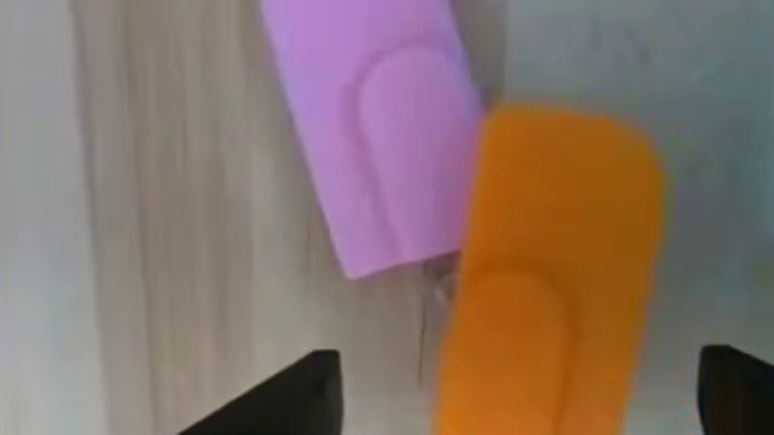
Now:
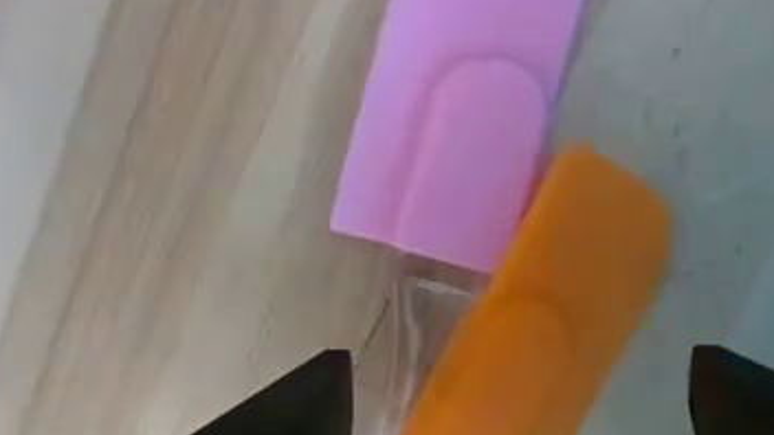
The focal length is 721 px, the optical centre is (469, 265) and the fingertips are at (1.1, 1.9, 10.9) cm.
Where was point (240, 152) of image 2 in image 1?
[240, 226]
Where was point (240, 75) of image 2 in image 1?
[210, 157]
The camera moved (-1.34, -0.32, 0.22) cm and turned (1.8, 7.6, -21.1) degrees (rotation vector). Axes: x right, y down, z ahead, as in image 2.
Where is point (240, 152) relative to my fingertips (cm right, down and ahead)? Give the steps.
Match in image 1: (240, 226)
Lens distortion: small
Without the rotation = (240, 226) rotated by (-1.8, -7.6, 21.1) degrees = (160, 145)
Disparity in x = 160 − 240 = -80 px
Pixels from centre = 160 − 469 = -309 px
Depth = (focal length × move right − pixels from centre × move ahead) / disparity = (721 × (-1.34) − (-309) × 0.22) / (-80) = (-966.14 − (-67.98)) / (-80) = -898.16 / (-80) = 11.2 cm
Right of the camera = (x − centre x) × depth / focal length = (240 − 469) × 11.2 / 721 = -3.6 cm
Down from the camera = (y − centre y) × depth / focal length = (152 − 265) × 11.2 / 721 = -1.8 cm
Offset = (right, down, depth) − fingertips = (-3.6, -1.8, 11.2) − (1.1, 1.9, 10.9) = (-4.7, -3.7, 0.3) cm
Is that point where the fingertips would close? no
